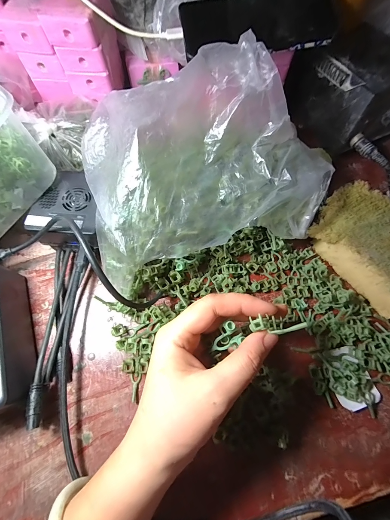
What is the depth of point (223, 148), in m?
0.179
